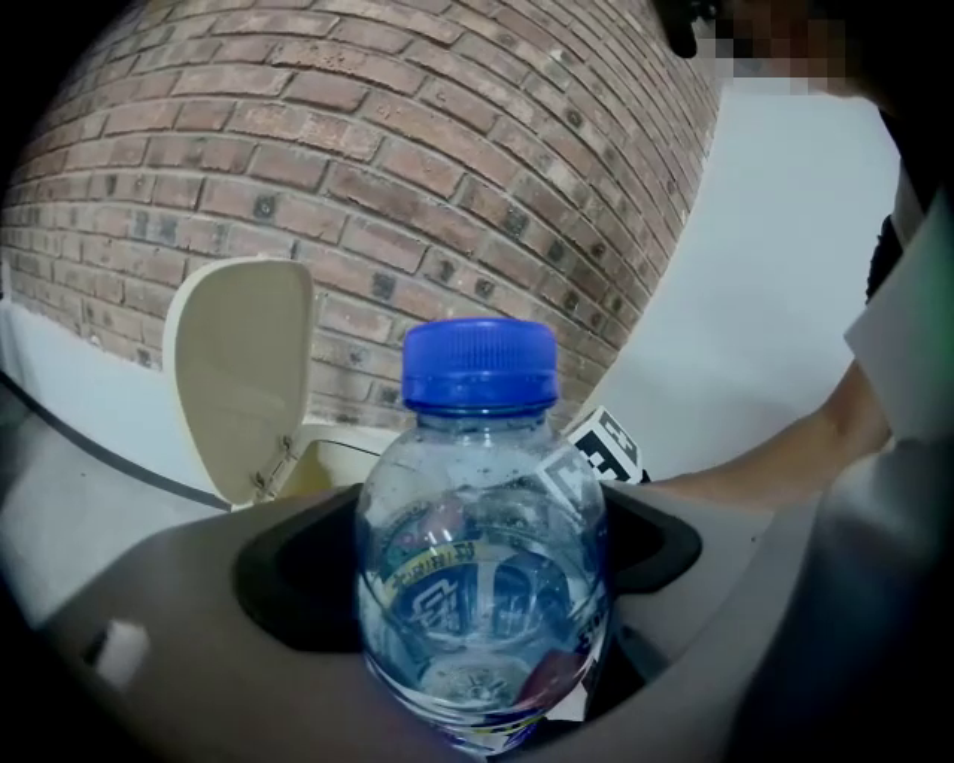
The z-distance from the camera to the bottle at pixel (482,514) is 6.8 cm.
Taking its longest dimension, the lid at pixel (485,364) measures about 5.9 cm.
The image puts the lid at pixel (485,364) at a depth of 7.5 cm.
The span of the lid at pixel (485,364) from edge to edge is 3.1 cm.
